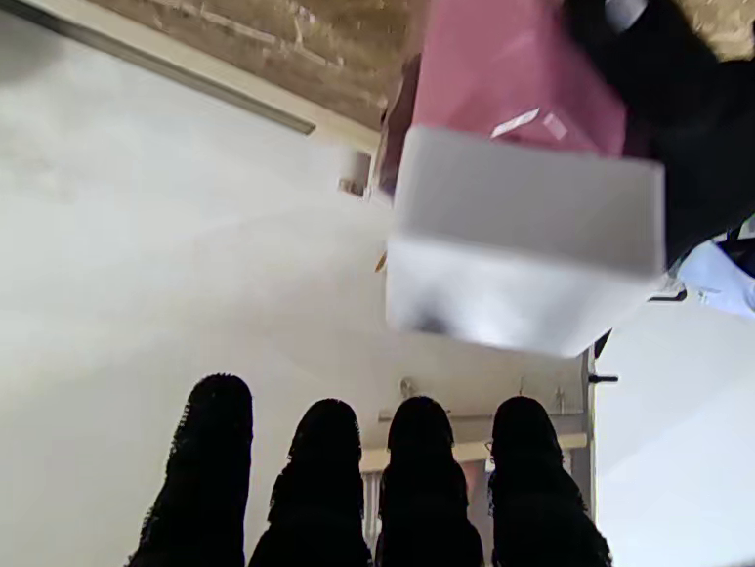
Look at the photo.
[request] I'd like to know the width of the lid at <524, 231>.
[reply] About 5.5 centimetres, judging by the image.
